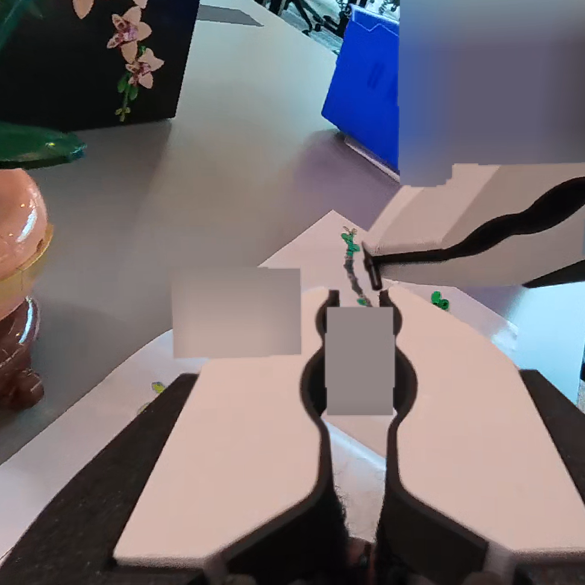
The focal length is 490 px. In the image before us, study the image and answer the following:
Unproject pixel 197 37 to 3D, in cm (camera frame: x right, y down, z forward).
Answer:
(-9.5, -28.0, 58.5)

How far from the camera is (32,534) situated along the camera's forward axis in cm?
7.1

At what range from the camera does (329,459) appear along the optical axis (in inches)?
2.97

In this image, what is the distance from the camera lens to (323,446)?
7.7 centimetres

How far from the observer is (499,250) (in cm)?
13.4

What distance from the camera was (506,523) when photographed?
0.061m

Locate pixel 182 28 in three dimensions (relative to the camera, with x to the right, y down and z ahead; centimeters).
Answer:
(-6.8, -17.7, 35.9)

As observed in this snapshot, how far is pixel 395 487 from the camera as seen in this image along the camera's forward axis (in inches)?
2.71

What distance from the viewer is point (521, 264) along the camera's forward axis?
0.458ft

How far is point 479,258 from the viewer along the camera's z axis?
0.436 feet

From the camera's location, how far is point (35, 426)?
186mm

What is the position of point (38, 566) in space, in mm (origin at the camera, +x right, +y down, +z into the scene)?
(-32, 36, 66)
